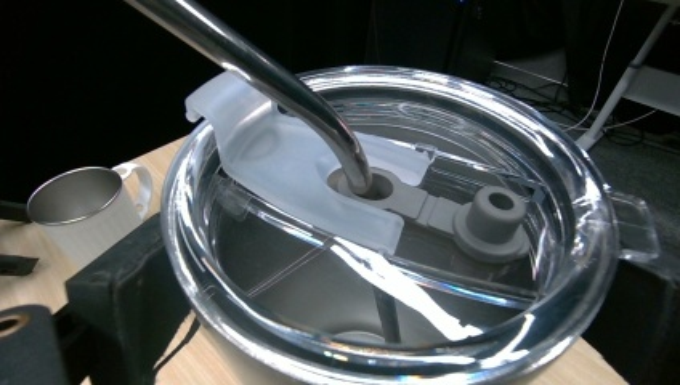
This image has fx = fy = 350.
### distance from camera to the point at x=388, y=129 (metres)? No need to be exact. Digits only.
0.12

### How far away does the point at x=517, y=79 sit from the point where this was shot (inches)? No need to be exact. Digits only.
82

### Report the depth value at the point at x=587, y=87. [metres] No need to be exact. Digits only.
1.73

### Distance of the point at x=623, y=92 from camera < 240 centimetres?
yes

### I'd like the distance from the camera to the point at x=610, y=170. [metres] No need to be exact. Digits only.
1.57

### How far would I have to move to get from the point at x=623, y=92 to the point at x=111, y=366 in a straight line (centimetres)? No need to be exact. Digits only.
199

